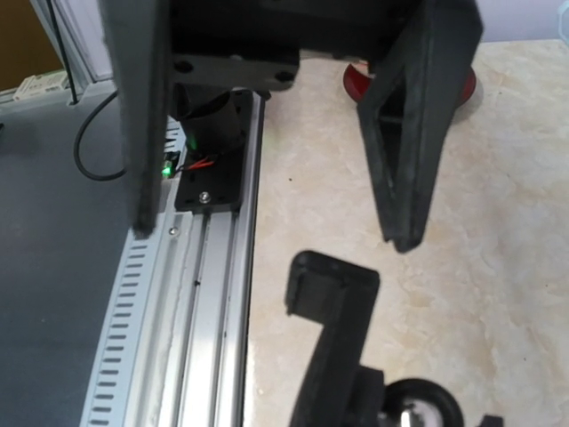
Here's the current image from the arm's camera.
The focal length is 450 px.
Input: Kindly provide the distance between the surface at (496, 84) and the surface at (302, 19).
Options: 31 inches | 52 inches | 18 inches
Output: 18 inches
Input: Need the camera-distance difference: the surface at (154, 249) minus the surface at (302, 19).
Options: 3 inches | 2 inches | 6 inches | 11 inches
Output: 11 inches
Input: Tell me whether the surface at (496, 84) is closer to the camera than the surface at (520, 211).
Options: No | Yes
Output: No
Input: Depth comparison between the surface at (83, 291) and the surface at (469, 60): which is farther?
Options: the surface at (469, 60) | the surface at (83, 291)
Output: the surface at (83, 291)
Input: In this picture, how far from the camera is the surface at (232, 319)?
Options: 15 inches | 7 inches
Output: 15 inches
Input: The surface at (469, 60) and the surface at (154, 249): distance?
Options: 14 inches | 28 inches
Output: 14 inches
